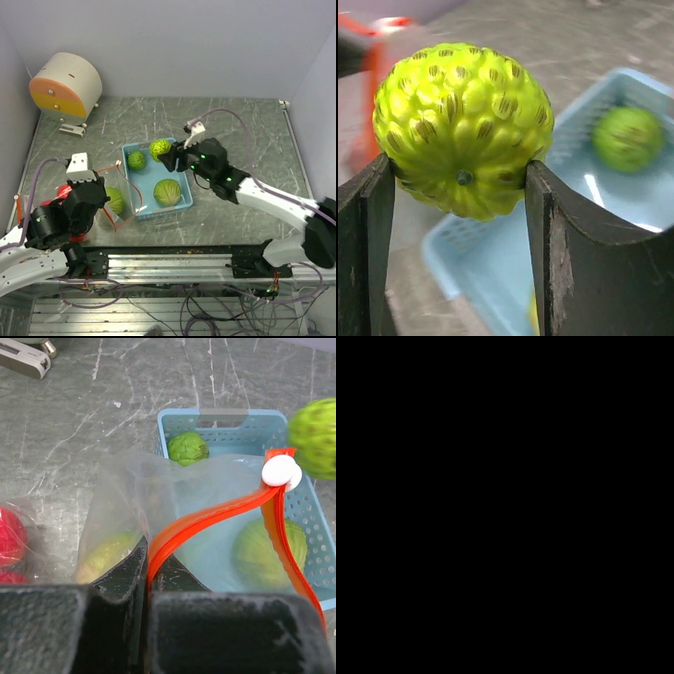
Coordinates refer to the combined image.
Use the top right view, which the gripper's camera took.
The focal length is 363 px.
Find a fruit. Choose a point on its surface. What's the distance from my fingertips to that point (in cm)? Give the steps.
Where the fingertips would meet: at (471, 161), depth ≈ 14.9 cm
Fruit: at (464, 128), depth ≈ 12.5 cm
Ahead = object depth - fingertip depth = 12.5 - 14.9 = -2.4 cm
Right of the fingertips ≈ -0.2 cm
Down from the fingertips ≈ -1.4 cm
Total distance = √(ahead² + right² + down²) = √((-2.4)² + (-0.2)² + (-1.4)²) = 2.8 cm
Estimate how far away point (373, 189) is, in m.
0.107
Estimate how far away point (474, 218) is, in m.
0.148
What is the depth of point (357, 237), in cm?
9.4
